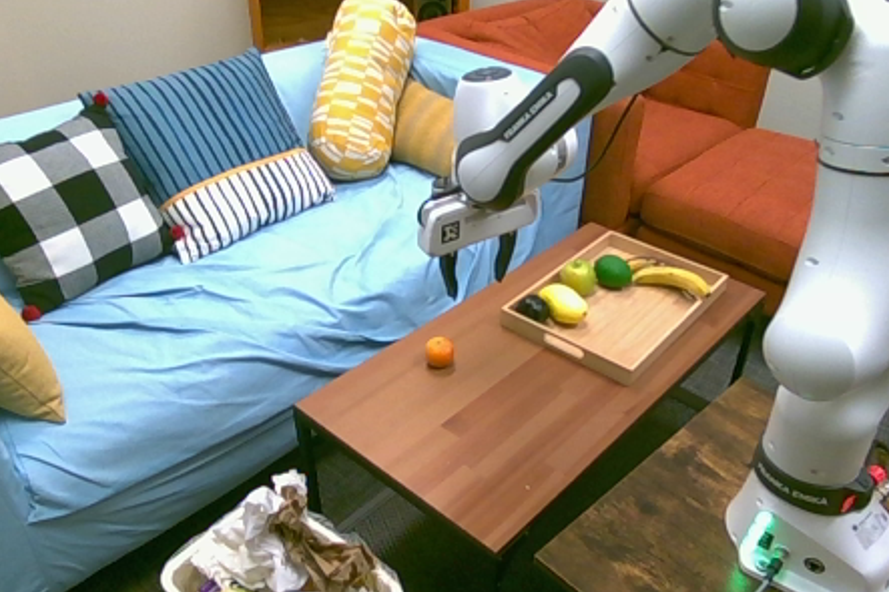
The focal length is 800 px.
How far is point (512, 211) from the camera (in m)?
1.21
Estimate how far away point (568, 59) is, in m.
0.86
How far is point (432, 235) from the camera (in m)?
1.14
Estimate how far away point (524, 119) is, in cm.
91.6
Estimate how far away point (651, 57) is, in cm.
84.1
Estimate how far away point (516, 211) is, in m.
1.21
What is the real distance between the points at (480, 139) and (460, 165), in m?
0.04
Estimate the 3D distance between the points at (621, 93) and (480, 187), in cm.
20.4
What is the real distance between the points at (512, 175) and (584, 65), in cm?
16.2
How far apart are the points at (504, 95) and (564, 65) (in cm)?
18.5
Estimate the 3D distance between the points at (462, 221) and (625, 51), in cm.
38.9
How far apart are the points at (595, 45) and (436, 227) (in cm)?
37.2
